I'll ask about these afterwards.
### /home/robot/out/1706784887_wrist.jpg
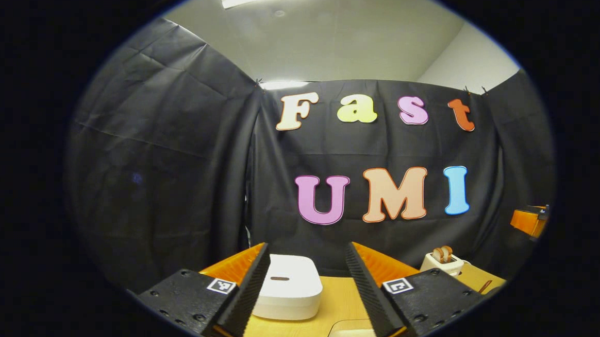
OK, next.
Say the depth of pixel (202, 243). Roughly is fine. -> about 0.57 metres
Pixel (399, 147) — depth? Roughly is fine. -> about 0.71 metres
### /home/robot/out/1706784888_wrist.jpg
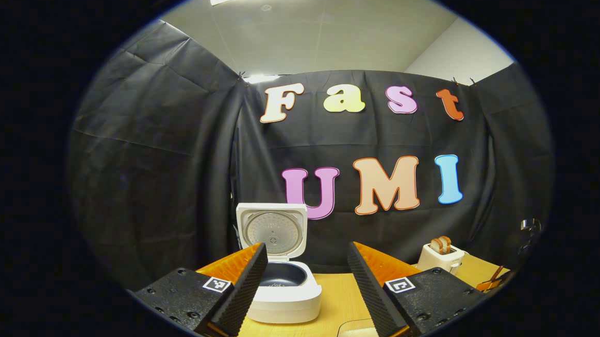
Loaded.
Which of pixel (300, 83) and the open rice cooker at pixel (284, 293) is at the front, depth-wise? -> the open rice cooker at pixel (284, 293)
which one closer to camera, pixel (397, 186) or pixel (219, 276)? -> pixel (219, 276)
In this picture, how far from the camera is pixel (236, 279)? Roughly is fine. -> about 0.08 metres
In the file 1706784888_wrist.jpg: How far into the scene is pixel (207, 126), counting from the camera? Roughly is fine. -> about 0.71 metres
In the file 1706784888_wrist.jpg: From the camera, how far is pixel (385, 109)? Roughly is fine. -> about 0.73 metres
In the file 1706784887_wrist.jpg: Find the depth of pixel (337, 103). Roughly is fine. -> about 0.91 metres
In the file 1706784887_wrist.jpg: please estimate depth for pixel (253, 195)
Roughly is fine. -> about 0.89 metres
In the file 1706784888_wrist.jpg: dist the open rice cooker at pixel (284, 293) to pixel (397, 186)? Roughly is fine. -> about 0.66 metres
